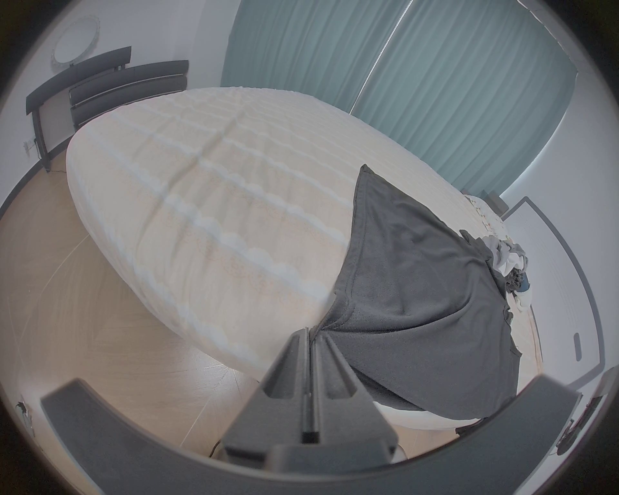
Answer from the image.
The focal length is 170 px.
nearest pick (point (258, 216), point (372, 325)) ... point (372, 325)
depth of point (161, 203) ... 5.3 inches
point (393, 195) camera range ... 12.2 inches
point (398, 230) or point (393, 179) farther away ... point (393, 179)
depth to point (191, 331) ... 4.5 inches
